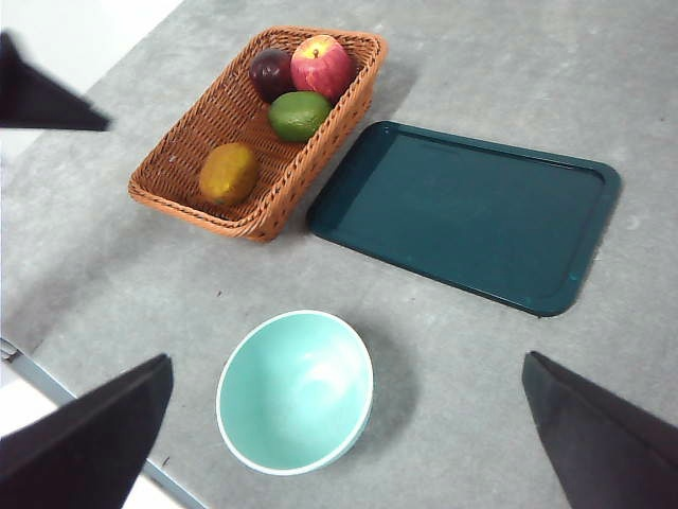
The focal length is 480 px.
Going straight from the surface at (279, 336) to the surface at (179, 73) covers 52.7 cm.
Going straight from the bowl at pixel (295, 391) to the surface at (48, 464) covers 33.0 cm.
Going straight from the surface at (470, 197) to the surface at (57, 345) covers 44.9 cm.
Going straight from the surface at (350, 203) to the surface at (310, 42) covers 19.4 cm.
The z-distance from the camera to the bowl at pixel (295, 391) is 39.9 cm.
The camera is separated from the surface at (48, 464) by 7.9 cm.
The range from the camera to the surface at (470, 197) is 45.9 cm.
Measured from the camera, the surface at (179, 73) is 73.5 cm away.
